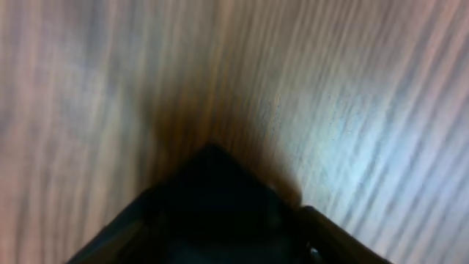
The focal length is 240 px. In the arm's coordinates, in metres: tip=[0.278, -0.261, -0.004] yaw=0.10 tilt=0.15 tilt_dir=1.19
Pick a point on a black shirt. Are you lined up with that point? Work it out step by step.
Black shirt: pixel (213, 184)
Going straight down, the gripper lands at: (231, 218)
Error right in the picture ~ -0.006 m
Error up in the picture ~ 0.016 m
Picture right, in the arm's axes = (cos(yaw), sin(yaw)) = (cos(0.10), sin(0.10)) = (0.995, 0.100)
Picture up, in the arm's axes = (-sin(yaw), cos(yaw)) = (-0.100, 0.995)
Move = error right * picture right + error up * picture up = -0.006 * (0.995, 0.100) + 0.016 * (-0.100, 0.995) = (-0.008, 0.015) m
New position = tip + move = (0.278, -0.261) + (-0.008, 0.015) = (0.270, -0.246) m
Distance to move = sqrt((-0.008)**2 + 0.015**2) = 0.017 m
Lined up (within 0.02 m)? 0.017 < 0.02, so yes
